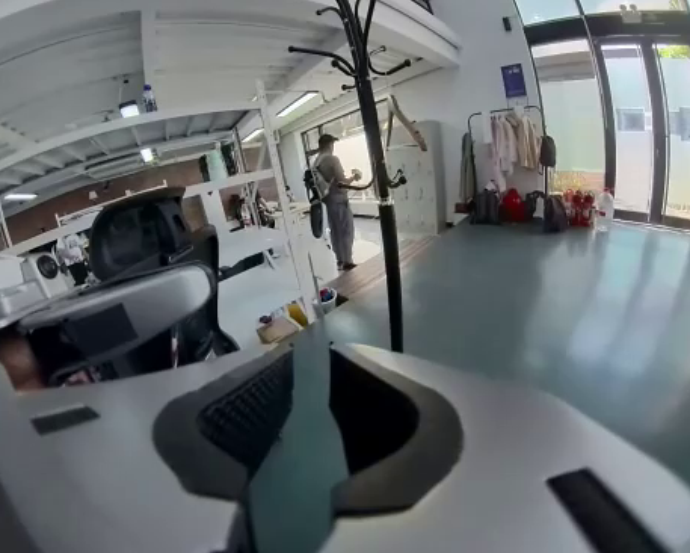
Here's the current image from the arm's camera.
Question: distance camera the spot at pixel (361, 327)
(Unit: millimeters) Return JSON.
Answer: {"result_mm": 1691}

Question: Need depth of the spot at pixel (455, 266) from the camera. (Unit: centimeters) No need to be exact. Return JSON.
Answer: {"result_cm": 226}

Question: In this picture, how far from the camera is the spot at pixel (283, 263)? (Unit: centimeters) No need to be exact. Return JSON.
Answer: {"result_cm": 200}

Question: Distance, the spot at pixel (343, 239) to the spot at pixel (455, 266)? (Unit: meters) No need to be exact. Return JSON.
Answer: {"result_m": 1.35}

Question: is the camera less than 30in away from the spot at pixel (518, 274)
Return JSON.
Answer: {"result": false}

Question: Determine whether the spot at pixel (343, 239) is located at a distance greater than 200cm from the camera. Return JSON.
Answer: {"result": true}

